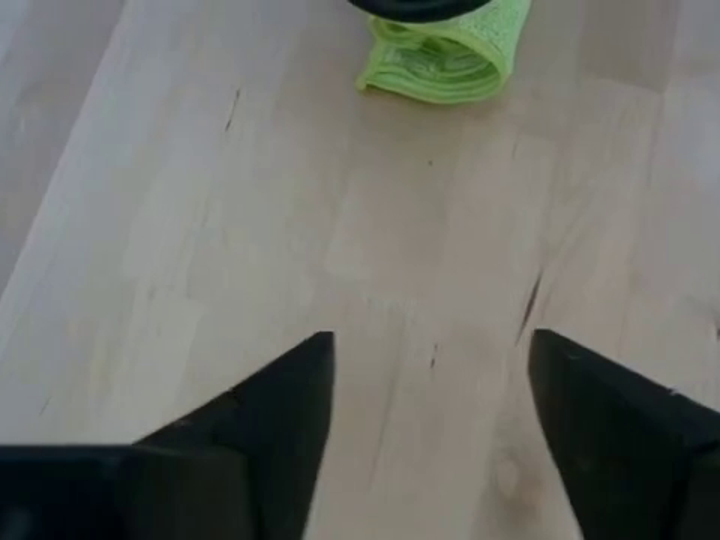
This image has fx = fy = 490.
[INFO] depth at pixel (288, 59): 0.243 meters
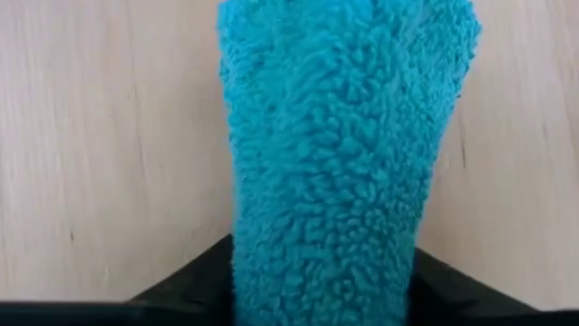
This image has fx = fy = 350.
[INFO] depth at the roll at (338, 142): 0.069 meters
